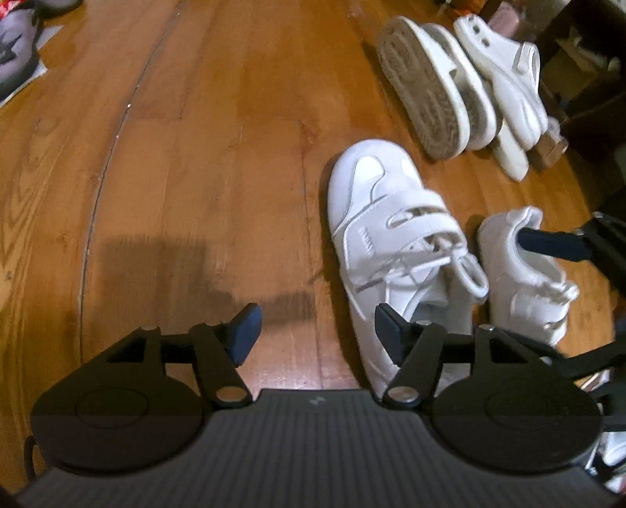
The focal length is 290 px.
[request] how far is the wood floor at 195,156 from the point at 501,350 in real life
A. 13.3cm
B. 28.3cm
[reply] B
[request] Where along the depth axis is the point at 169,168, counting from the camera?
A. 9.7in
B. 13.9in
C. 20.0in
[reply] A
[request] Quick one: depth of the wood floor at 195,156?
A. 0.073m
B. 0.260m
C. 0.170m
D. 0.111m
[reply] B
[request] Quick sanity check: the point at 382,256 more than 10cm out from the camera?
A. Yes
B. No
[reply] A
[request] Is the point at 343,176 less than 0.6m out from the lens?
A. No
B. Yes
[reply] B
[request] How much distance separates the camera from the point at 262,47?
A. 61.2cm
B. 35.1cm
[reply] B
